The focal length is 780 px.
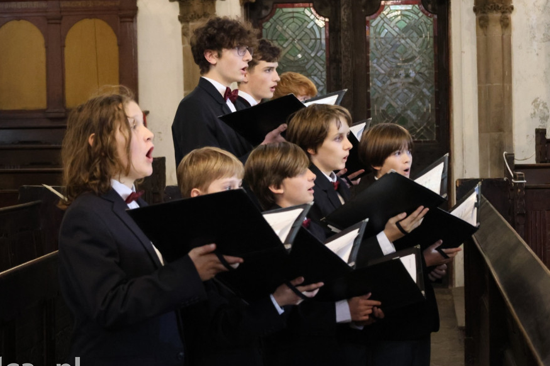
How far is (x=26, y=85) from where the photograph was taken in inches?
322

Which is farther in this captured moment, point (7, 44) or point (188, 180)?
point (7, 44)

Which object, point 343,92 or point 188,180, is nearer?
point 188,180

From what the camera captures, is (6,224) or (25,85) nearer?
(6,224)

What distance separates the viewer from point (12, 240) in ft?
15.4

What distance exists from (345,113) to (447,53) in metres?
5.46

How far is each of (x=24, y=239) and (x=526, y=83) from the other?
516 centimetres

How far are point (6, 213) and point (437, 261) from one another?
287 cm

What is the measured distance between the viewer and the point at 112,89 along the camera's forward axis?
2019mm

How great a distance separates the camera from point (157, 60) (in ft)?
26.5

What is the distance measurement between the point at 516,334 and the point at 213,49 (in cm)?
154

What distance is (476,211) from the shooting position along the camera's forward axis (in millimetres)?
2623

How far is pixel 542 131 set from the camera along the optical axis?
6.84m

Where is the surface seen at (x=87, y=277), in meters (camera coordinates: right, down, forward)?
(-0.41, 0.21, 1.72)

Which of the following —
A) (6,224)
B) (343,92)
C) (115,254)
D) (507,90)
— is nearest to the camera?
(115,254)

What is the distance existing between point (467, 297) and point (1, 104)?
225 inches

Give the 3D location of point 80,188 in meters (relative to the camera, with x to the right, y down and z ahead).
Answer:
(-0.46, 0.01, 1.85)

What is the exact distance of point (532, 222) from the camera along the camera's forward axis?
5.03m

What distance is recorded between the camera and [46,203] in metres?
5.04

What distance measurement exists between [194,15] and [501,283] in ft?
19.2

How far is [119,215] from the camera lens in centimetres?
184

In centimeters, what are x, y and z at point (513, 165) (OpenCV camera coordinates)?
(185, -14, 607)

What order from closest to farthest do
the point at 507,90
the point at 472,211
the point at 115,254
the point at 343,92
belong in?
the point at 115,254 < the point at 472,211 < the point at 343,92 < the point at 507,90
